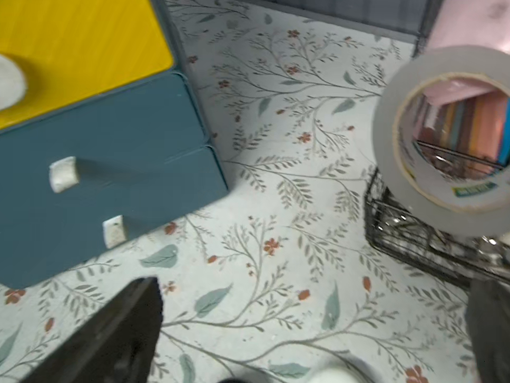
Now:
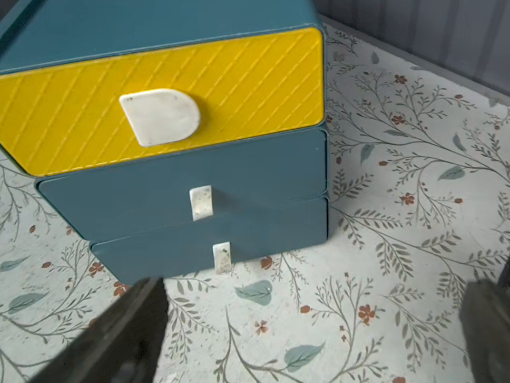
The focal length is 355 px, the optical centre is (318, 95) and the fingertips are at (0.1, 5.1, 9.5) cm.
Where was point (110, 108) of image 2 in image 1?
out of view
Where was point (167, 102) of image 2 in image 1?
out of view
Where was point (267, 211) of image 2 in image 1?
[151, 174]
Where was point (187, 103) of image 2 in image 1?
[2, 63]
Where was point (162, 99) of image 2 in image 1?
out of view
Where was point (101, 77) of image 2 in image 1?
out of view
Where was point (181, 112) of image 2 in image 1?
out of view
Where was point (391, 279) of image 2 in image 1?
[292, 210]
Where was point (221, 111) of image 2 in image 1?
[52, 69]
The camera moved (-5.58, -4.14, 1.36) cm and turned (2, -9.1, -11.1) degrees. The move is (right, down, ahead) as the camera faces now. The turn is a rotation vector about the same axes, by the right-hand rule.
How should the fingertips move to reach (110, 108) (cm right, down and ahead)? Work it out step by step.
Match in image 1: out of view, so can't triangulate
Depth ≈ 19.6 cm
Right of the camera = (x - centre x) * depth / focal length = (110 - 318) * 19.6 / 355 = -11.5 cm
Down from the camera = (y - centre y) * depth / focal length = (108 - 95) * 19.6 / 355 = 0.7 cm
Offset = (right, down, depth) - fingertips = (-11.5, 0.7, 19.6) - (0.1, 5.1, 9.5) = (-11.6, -4.4, 10.1) cm
Between the fingers? no
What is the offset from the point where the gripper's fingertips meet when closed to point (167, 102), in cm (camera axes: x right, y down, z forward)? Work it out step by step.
Match in image 1: out of view, so can't triangulate
Depth ≈ 19.2 cm
Right of the camera = (x - centre x) * depth / focal length = (167 - 318) * 19.2 / 355 = -8.2 cm
Down from the camera = (y - centre y) * depth / focal length = (102 - 95) * 19.2 / 355 = 0.4 cm
Offset = (right, down, depth) - fingertips = (-8.2, 0.4, 19.2) - (0.1, 5.1, 9.5) = (-8.3, -4.7, 9.7) cm
Between the fingers? no
